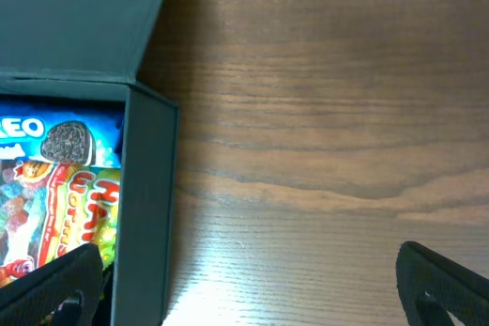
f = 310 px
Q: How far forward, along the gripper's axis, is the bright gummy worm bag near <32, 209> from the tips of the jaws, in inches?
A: 4.8 in
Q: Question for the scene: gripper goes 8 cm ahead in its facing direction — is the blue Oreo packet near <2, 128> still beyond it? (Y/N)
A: Y
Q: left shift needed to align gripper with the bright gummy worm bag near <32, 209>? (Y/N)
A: Y
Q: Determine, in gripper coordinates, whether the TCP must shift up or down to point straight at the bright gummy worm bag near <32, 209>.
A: down
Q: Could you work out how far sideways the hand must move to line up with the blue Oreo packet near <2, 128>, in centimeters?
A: 17.5 cm to the left
